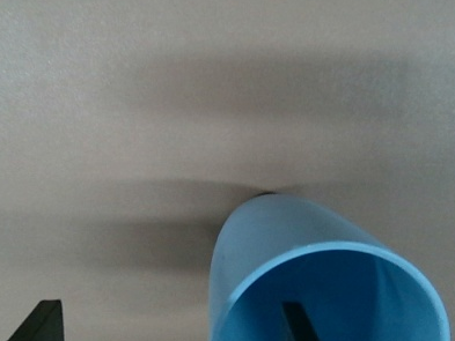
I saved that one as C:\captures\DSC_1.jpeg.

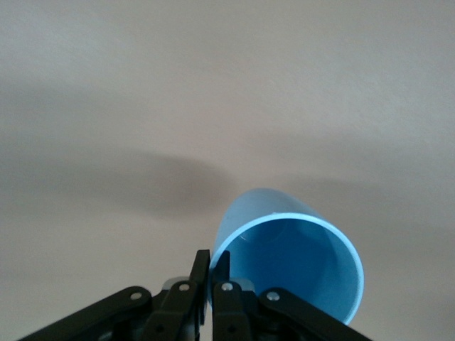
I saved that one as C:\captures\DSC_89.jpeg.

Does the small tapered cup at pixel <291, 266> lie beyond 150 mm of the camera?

yes

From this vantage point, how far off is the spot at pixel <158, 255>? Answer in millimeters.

That's 345 mm.

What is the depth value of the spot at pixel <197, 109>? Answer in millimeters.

Its depth is about 300 mm.

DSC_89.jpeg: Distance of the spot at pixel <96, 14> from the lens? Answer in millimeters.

That's 271 mm.

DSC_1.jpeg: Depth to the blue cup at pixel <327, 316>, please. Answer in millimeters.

Roughly 210 mm from the viewpoint.

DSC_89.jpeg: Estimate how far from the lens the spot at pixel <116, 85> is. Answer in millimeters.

It's about 289 mm away.

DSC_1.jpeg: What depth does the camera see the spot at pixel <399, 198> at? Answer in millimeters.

Approximately 245 mm.

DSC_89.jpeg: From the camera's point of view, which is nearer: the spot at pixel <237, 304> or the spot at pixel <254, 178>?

The spot at pixel <237, 304> is nearer the lens.

